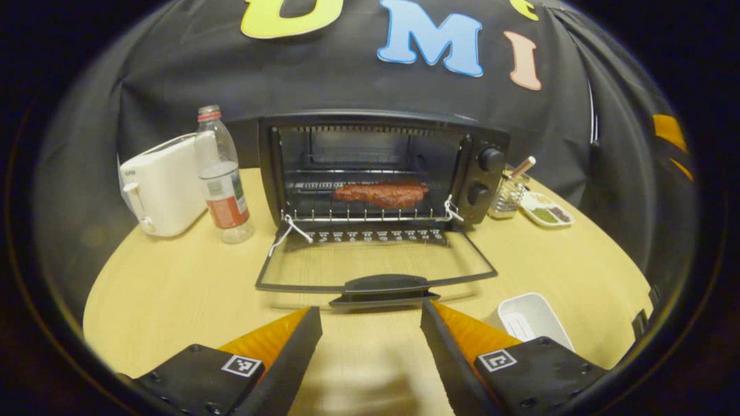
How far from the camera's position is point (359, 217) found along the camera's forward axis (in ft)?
1.01

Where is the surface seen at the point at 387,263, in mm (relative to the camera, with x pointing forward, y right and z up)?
(288, 24, -85)

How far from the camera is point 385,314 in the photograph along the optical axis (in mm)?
215

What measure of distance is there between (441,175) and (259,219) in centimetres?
33.1

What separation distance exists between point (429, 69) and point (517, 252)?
0.58 meters

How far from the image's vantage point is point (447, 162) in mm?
319

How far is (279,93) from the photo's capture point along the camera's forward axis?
18.99 inches

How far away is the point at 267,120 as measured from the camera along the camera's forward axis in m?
0.22

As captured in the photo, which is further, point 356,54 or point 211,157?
point 356,54

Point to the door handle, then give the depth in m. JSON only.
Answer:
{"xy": [385, 284], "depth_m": 0.216}

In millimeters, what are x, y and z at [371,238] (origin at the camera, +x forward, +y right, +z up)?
(330, 2, -53)

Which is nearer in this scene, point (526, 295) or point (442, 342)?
point (442, 342)

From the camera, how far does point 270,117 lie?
0.22m

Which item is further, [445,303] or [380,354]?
[445,303]

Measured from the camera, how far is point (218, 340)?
15.5cm

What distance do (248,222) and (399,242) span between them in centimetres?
24.3

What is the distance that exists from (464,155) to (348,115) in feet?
0.55

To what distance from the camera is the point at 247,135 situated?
1.716 feet
